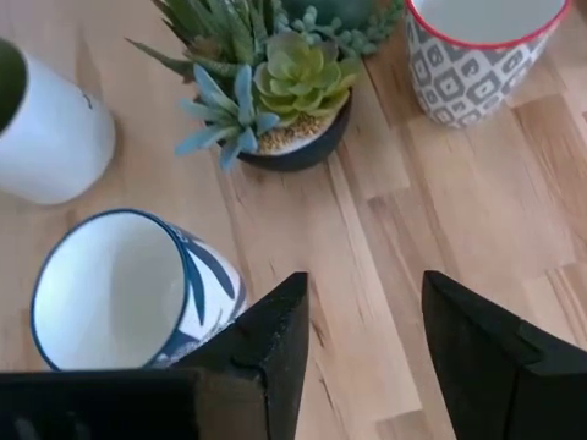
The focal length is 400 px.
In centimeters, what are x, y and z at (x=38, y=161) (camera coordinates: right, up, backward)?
(-17.6, 4.0, -29.2)

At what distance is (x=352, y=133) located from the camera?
0.303m

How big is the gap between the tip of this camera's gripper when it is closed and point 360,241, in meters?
0.176

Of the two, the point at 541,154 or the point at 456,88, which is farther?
the point at 541,154

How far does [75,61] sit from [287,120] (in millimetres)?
268

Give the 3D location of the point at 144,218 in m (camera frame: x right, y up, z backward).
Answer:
(-0.073, 0.001, -0.204)

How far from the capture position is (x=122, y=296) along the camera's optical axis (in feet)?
0.791

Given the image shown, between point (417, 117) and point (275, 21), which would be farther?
point (417, 117)

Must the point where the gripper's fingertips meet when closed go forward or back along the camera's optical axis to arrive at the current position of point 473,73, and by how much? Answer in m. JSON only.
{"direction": "forward", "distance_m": 0.098}

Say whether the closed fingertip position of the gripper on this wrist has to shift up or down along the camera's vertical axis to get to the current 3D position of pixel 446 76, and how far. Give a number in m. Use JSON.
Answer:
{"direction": "up", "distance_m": 0.100}

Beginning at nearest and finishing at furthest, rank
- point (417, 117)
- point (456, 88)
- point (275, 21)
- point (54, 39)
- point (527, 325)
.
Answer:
1. point (527, 325)
2. point (456, 88)
3. point (275, 21)
4. point (417, 117)
5. point (54, 39)

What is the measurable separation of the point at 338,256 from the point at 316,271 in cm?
1.9

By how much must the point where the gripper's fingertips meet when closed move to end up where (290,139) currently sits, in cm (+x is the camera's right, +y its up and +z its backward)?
(-2.3, 6.8, -13.9)

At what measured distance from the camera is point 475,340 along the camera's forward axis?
0.234ft

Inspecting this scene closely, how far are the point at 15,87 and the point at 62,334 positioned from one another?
219 millimetres

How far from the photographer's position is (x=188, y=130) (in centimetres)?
34.1

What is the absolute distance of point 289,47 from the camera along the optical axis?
24.5 centimetres

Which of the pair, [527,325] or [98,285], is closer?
[527,325]

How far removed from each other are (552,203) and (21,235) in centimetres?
41.6

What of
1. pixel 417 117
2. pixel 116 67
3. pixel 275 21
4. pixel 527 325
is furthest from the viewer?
pixel 116 67

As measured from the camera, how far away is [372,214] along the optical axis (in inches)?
11.19

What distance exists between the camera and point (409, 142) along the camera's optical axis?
0.954 ft

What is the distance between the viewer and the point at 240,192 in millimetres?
314

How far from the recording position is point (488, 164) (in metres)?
0.272

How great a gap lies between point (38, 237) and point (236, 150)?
0.218 m

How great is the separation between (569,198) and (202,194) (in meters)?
0.268

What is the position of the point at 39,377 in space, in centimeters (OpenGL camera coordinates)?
(-2.2, -1.4, -3.7)
